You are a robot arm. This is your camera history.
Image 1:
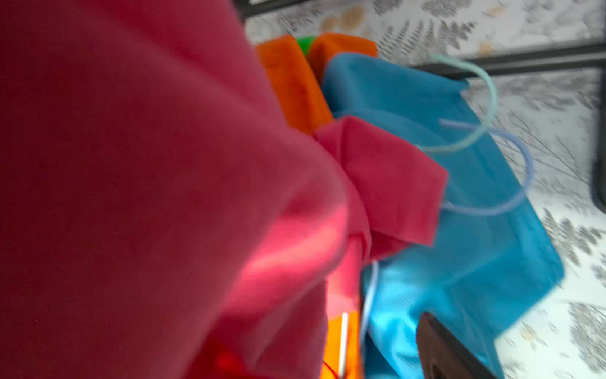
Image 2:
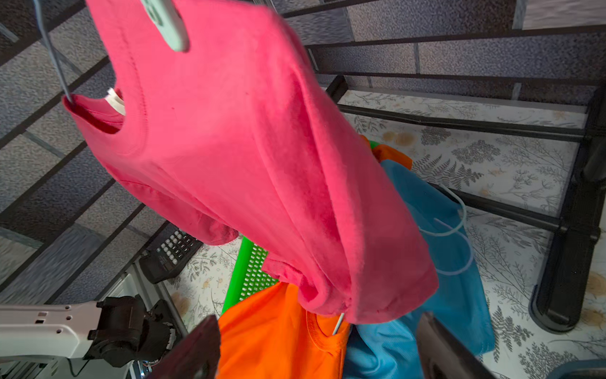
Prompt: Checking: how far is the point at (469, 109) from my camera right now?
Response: 495mm

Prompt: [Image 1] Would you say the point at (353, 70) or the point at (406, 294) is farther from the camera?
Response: the point at (353, 70)

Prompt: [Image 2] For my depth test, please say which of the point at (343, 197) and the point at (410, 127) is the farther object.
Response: the point at (410, 127)

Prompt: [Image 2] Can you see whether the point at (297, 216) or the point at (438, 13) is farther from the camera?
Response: the point at (438, 13)

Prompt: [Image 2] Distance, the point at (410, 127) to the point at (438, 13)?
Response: 211mm

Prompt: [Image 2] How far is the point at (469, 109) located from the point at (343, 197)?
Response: 537mm

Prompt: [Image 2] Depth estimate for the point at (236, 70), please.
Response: 103mm

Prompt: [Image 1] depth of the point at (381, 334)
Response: 164mm

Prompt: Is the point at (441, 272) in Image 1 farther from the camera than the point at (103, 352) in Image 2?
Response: no

